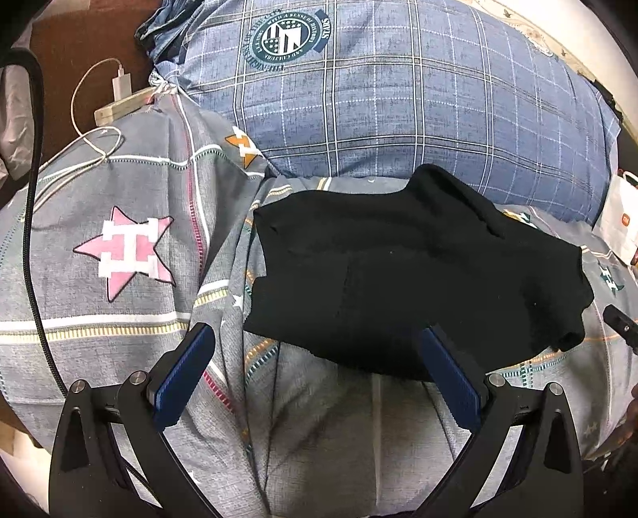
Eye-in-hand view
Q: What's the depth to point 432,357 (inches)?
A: Close to 3.7 in.
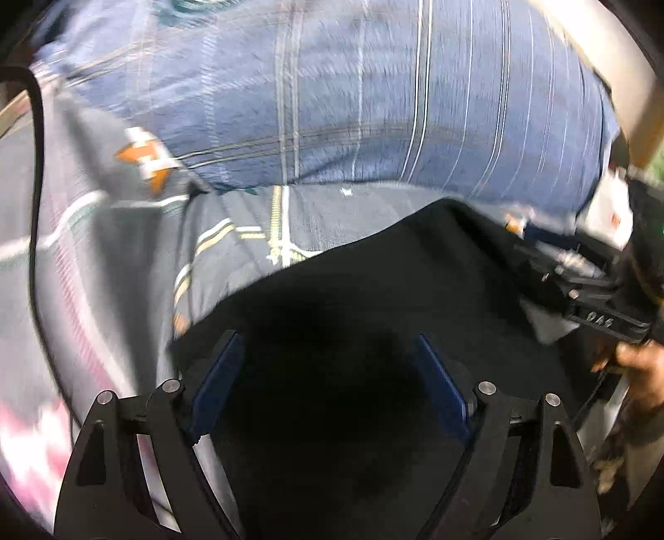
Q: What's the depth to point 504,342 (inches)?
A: Close to 6.6 in.
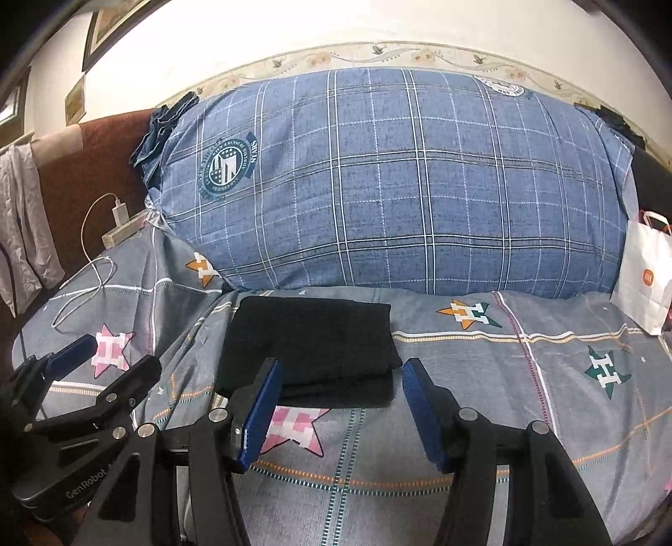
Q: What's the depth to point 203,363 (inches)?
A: Close to 13.3 in.
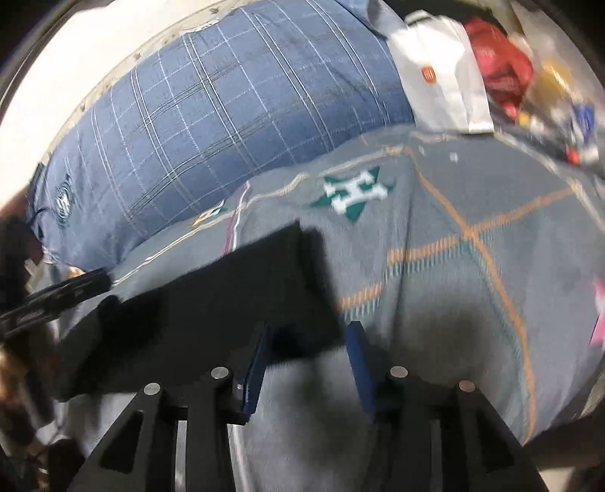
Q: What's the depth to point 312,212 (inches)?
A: Close to 9.1 in.
